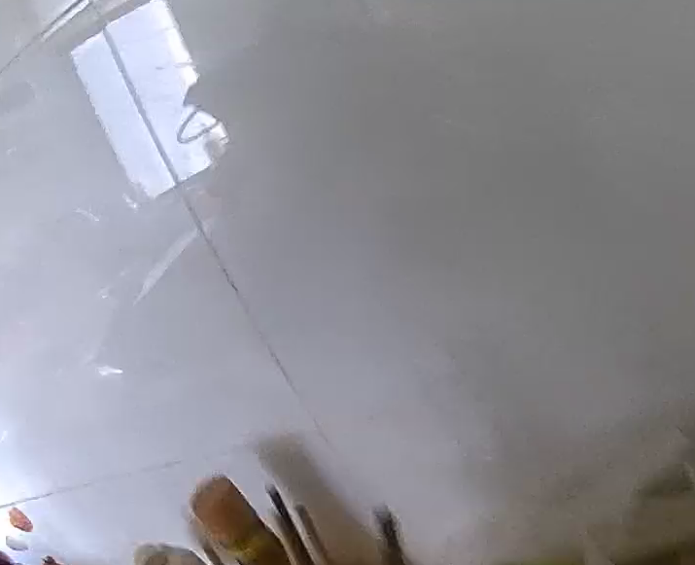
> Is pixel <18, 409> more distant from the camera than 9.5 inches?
yep
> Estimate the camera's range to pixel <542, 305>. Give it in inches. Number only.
11.2
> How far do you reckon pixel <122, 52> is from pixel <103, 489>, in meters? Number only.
0.347
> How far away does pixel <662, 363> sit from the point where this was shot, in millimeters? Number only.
279
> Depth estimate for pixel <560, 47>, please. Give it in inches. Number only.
8.8
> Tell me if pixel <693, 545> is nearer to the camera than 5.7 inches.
nope
